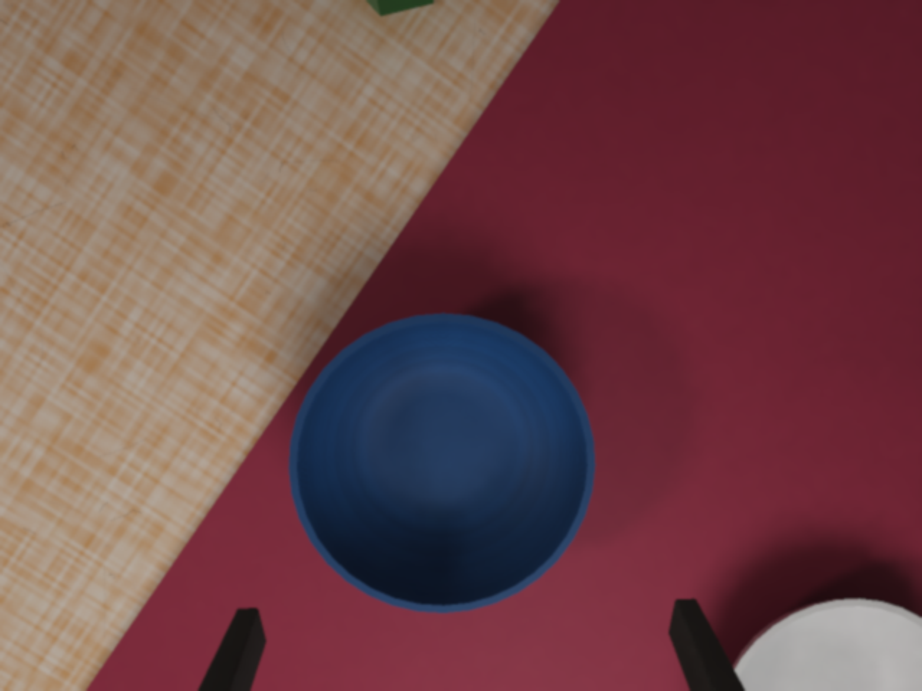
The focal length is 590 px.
Operator: Can you tell how far the bowl at x=441, y=462 is from the camera? Tell me briefly.
Robot: I'd say 25 centimetres.
Operator: Sideways move to line up with pixel x=33, y=553, please. Tell me briefly.
Robot: 18 centimetres left, approximately.
Operator: Along the approach vector, what's the offset from the TCP to pixel x=589, y=350? Tell me briefly.
Robot: About 14 centimetres.
Operator: I want to know the distance between the gripper fingertips and pixel x=215, y=575. Tell me briefly.
Robot: Estimated at 17 centimetres.
Operator: Pixel x=589, y=350: left or right of the hand? Tell me briefly.
Robot: For pixel x=589, y=350, it's right.
Operator: How far must the jaws travel forward to reach the level of pixel x=33, y=553? Tell me briefly.
Robot: About 10 centimetres, forward only.
